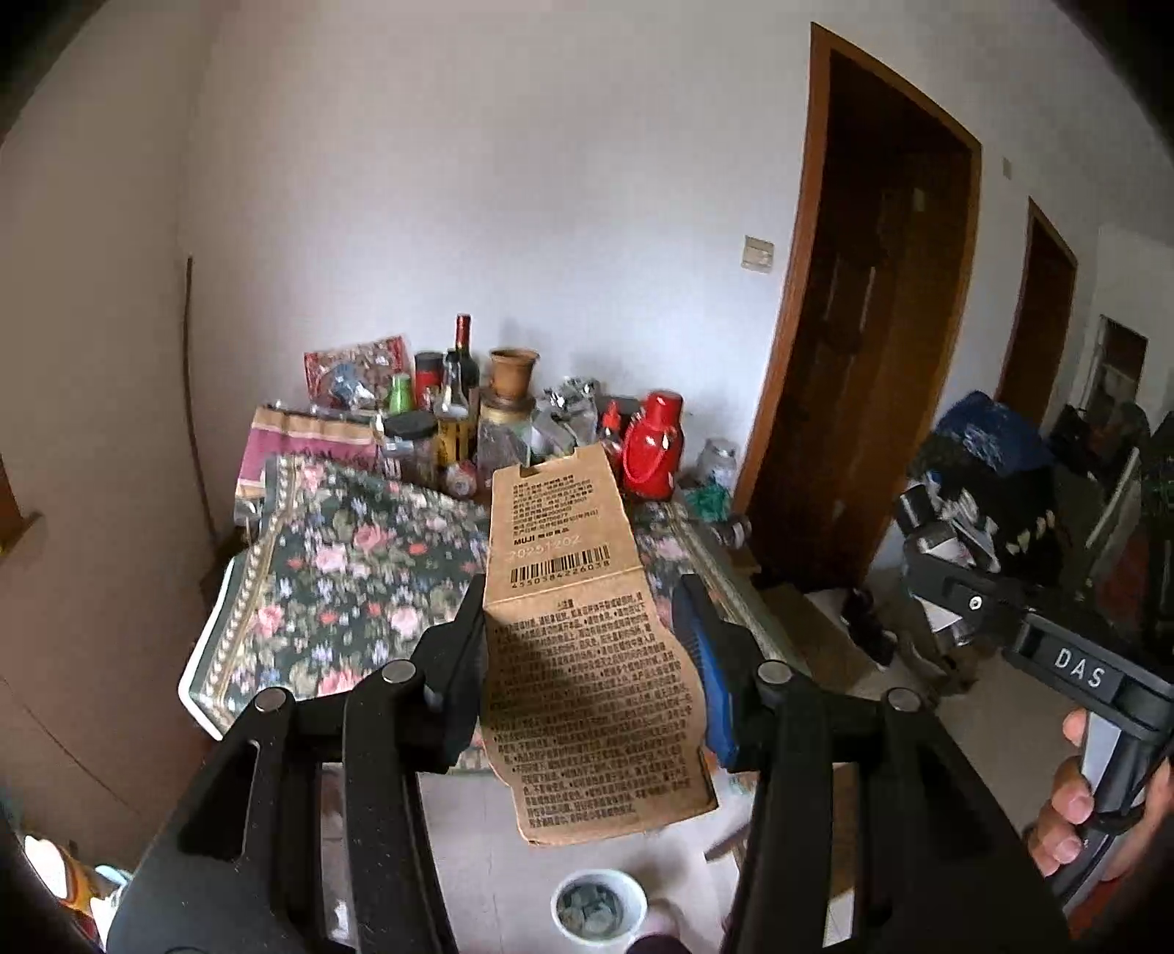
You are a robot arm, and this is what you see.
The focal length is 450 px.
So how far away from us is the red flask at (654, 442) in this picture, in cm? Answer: 74.7 centimetres
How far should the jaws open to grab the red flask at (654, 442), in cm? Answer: 10.2 centimetres
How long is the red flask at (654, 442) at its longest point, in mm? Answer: 185 millimetres
